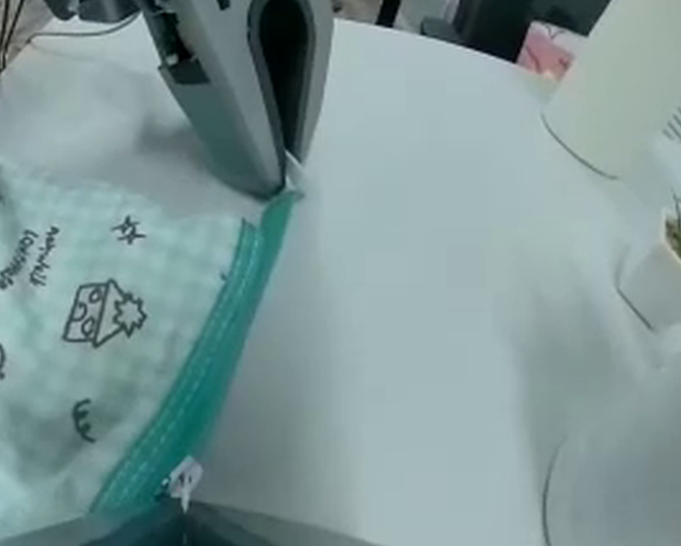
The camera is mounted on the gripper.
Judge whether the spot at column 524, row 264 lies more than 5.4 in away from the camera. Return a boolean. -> true
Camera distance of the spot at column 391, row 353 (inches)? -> Around 6.6 in.
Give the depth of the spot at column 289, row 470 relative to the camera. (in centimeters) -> 12.6 cm from the camera.
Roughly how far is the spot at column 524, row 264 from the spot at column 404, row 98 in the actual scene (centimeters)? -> I get 15.5 cm.
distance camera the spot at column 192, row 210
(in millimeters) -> It's roughly 178 mm from the lens.
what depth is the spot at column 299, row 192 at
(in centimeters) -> About 19.0 cm.
